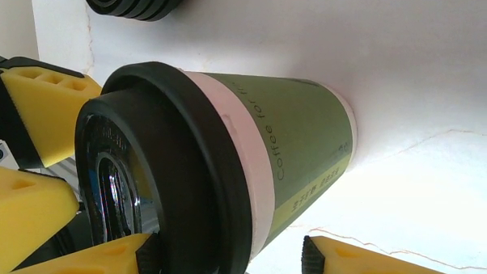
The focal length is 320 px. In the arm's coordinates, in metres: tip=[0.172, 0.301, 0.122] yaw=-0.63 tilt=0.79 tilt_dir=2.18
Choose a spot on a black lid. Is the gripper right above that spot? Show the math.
Black lid: pixel (172, 208)
Spot straight below the gripper: (231, 250)
Error right in the picture ≈ -0.004 m
Error up in the picture ≈ 0.018 m
Picture right, in the arm's axes = (cos(yaw), sin(yaw)) = (cos(-0.63), sin(-0.63)) = (0.808, -0.589)
Picture up, in the arm's axes = (-sin(yaw), cos(yaw)) = (0.589, 0.808)
Move = error right × picture right + error up × picture up = -0.004 × (0.808, -0.589) + 0.018 × (0.589, 0.808) = (0.007, 0.017) m
New position = tip + move = (0.172, 0.301) + (0.007, 0.017) = (0.179, 0.318) m
Distance to move = √(0.007² + 0.017²) = 0.018 m
Lined up (within 0.02 m)? 0.018 < 0.02, so yes
